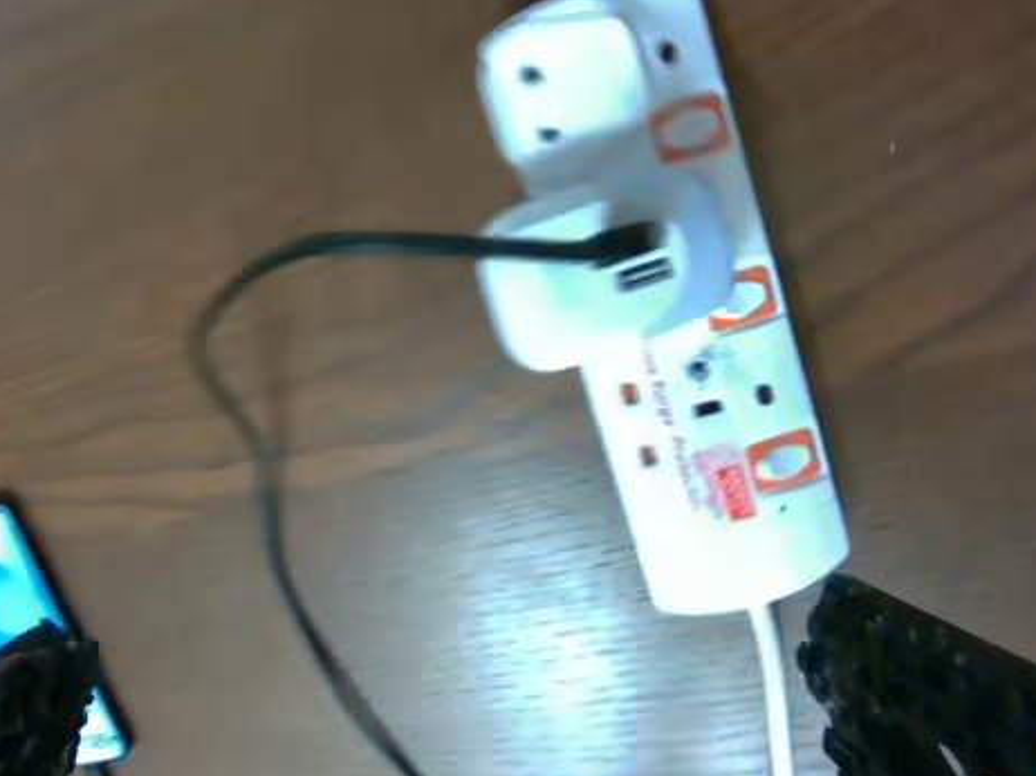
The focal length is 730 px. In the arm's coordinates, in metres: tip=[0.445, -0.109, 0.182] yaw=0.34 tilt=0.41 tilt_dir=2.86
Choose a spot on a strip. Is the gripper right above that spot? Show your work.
Strip: pixel (703, 377)
Where the gripper would land: (589, 395)
Gap right in the image: about 0.039 m
Gap up in the image: about 0.014 m
Image right, in the arm's axes = (cos(yaw), sin(yaw)) = (cos(0.34), sin(0.34)) = (0.943, 0.333)
Image up, in the arm's axes = (-sin(yaw), cos(yaw)) = (-0.333, 0.943)
Move = gap right * image right + gap up * image up = 0.039 * (0.943, 0.333) + 0.014 * (-0.333, 0.943) = (0.032, 0.026) m
Goal = tip + move = (0.445, -0.109) + (0.032, 0.026) = (0.477, -0.083) m
Distance to move = sqrt(0.032^2 + 0.026^2) = 0.041 m
Lined up (within 0.02 m)? 0.041 >= 0.02, so no
